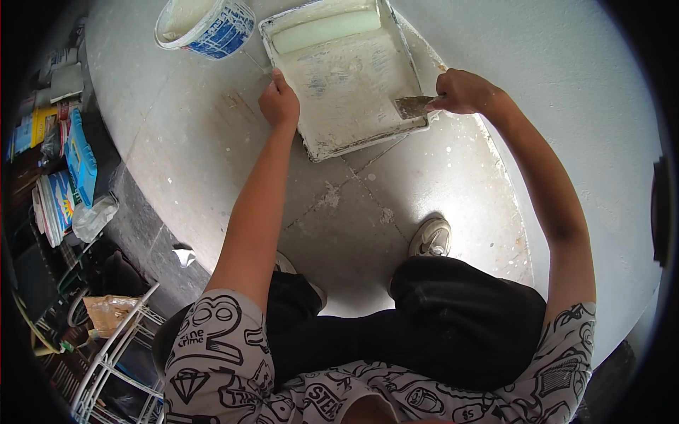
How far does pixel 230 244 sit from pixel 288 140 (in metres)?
0.213

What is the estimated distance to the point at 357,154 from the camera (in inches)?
19.46

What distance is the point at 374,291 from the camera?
2.137 ft

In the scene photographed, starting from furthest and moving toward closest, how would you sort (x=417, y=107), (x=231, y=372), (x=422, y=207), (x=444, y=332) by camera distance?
(x=422, y=207), (x=417, y=107), (x=444, y=332), (x=231, y=372)

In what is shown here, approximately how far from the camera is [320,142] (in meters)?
0.466

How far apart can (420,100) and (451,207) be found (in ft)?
1.001

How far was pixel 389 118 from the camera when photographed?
43.8 cm

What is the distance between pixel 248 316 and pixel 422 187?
47.8 cm

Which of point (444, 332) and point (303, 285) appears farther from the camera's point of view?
point (303, 285)

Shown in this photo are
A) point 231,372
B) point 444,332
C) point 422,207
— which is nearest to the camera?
point 231,372

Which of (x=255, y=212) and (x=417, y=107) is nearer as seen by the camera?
(x=255, y=212)

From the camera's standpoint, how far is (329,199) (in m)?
0.537

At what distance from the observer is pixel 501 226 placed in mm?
550

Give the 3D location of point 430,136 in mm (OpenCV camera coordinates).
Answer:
(227, -182, 467)

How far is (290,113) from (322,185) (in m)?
0.203

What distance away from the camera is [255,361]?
6.70 inches

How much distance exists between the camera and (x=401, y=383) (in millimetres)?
179

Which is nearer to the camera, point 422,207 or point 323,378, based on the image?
point 323,378

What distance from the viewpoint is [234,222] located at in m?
0.288

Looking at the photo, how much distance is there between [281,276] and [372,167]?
352 millimetres

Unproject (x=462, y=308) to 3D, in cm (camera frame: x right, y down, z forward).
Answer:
(13.5, 10.4, 18.8)

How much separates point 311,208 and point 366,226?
14.9cm

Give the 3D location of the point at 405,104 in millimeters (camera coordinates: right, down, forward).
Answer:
(144, -224, 396)
